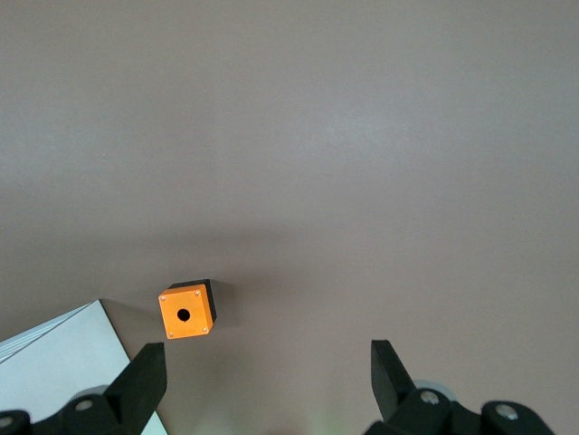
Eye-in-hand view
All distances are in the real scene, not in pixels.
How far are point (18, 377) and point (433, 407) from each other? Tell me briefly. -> Around 20.9 inches.
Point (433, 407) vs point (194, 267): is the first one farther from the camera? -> no
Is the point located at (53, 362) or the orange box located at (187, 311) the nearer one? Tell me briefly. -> The point located at (53, 362) is the nearer one.
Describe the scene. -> A plain, greyish-beige surface fills most of the view, with a small orange and black box-like object resting on it. A flat white object with a layered edge sits in the lower left corner. Two black gripper fingers reach in from the bottom of the picture.
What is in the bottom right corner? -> A black gripper finger
